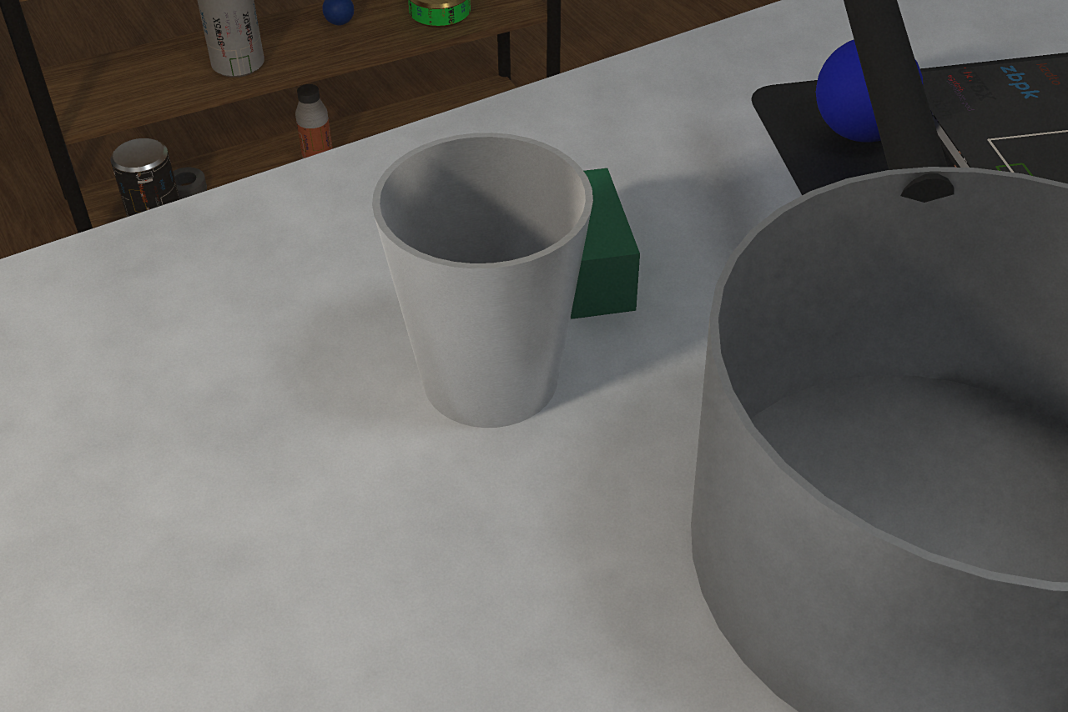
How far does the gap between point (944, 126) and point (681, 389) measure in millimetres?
248

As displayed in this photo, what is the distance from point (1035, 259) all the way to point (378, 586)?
0.29 m

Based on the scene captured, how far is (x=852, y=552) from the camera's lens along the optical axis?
0.38 meters

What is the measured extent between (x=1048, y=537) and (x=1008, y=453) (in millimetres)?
45

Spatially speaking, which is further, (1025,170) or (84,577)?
(1025,170)

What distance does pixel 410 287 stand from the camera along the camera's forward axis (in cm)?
49.8

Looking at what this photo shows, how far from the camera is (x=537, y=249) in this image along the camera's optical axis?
1.829 ft

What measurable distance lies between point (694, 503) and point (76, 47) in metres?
1.87

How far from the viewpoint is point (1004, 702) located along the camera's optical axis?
0.40 metres

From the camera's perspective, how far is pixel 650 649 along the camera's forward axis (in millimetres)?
475

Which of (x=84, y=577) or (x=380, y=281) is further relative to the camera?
(x=380, y=281)

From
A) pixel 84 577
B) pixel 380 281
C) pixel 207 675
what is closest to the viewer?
pixel 207 675

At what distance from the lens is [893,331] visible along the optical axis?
552 millimetres

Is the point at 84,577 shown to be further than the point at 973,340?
No

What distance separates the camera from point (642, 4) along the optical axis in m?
2.17

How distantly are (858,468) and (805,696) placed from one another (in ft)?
0.39

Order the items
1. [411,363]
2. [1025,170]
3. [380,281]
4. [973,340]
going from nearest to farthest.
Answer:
[973,340] → [411,363] → [380,281] → [1025,170]

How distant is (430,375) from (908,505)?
20.6 cm

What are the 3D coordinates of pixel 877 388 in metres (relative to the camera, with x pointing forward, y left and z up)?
(0.564, -0.153, -0.014)

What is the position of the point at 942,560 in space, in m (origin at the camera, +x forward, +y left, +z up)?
(0.362, -0.117, -0.059)

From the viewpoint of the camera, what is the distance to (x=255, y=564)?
1.652 ft

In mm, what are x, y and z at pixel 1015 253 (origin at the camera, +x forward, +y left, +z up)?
(512, -196, 42)

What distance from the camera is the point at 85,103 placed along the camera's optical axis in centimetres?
160.0
